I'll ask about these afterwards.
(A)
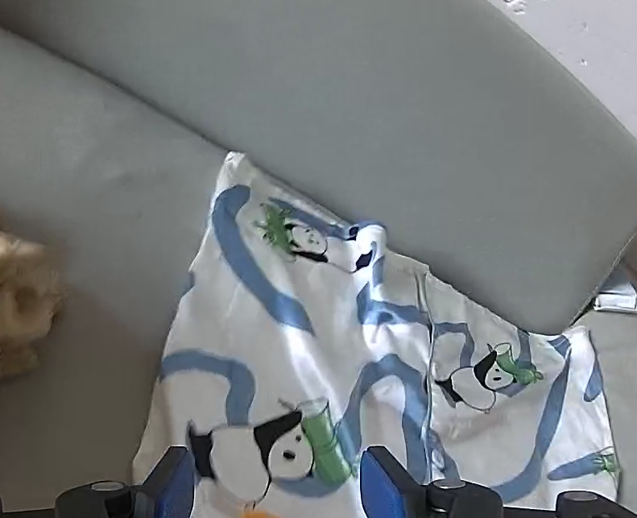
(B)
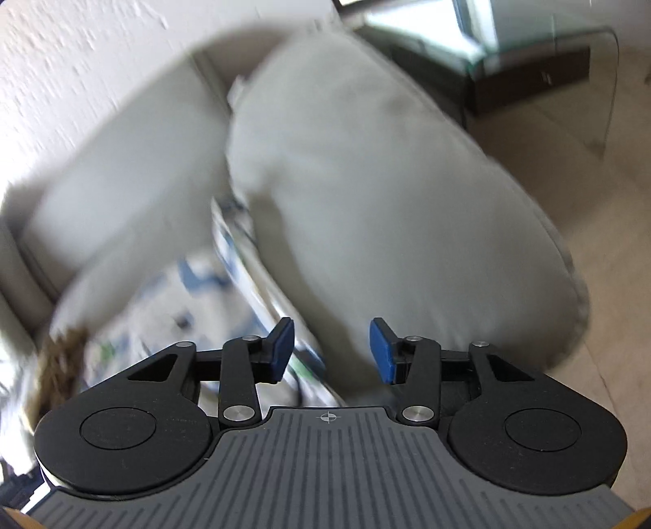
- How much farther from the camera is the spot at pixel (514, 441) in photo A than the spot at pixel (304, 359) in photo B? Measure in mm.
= 299
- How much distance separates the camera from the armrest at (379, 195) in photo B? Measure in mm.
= 226
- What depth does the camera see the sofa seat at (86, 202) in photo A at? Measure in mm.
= 418
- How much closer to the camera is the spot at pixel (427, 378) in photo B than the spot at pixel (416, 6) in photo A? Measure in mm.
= 484
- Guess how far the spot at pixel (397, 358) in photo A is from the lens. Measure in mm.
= 484
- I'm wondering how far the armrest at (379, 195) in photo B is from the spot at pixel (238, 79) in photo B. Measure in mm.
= 509
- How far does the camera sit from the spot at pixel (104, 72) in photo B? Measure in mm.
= 484
